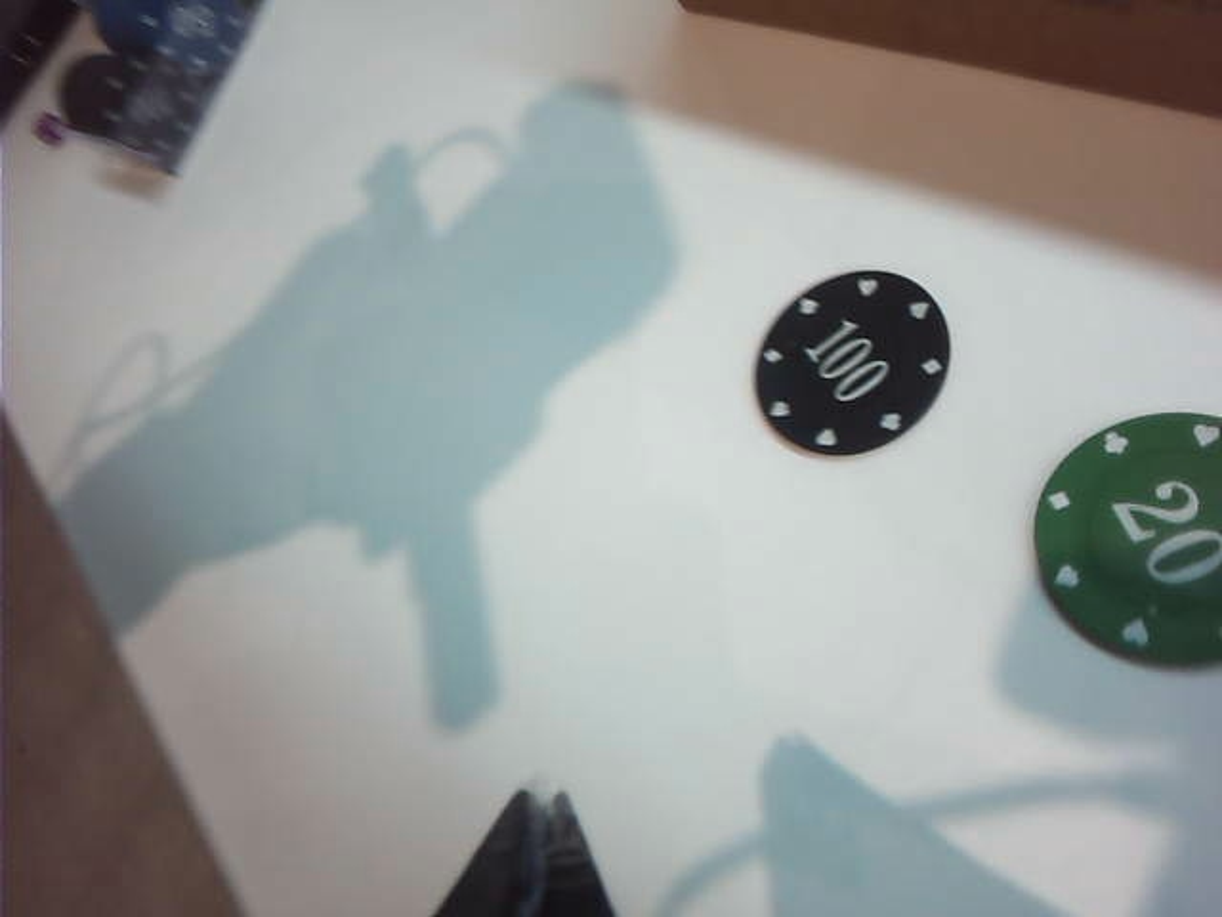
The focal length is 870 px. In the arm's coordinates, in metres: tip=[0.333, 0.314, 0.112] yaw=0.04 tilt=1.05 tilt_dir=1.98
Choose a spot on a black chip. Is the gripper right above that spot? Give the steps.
Black chip: at (854, 362)
Where the gripper would land: (791, 807)
Error right in the image: about 0.019 m
Error up in the image: about 0.081 m
Image right, in the arm's axes = (cos(yaw), sin(yaw)) = (cos(0.04), sin(0.04)) = (0.999, 0.040)
Image up, in the arm's axes = (-sin(yaw), cos(yaw)) = (-0.040, 0.999)
Move = error right * image right + error up * image up = 0.019 * (0.999, 0.040) + 0.081 * (-0.040, 0.999) = (0.016, 0.082) m
New position = tip + move = (0.333, 0.314) + (0.016, 0.082) = (0.349, 0.396) m
Distance to move = sqrt(0.016^2 + 0.082^2) = 0.084 m
Lined up (within 0.02 m)? 0.084 >= 0.02, so no
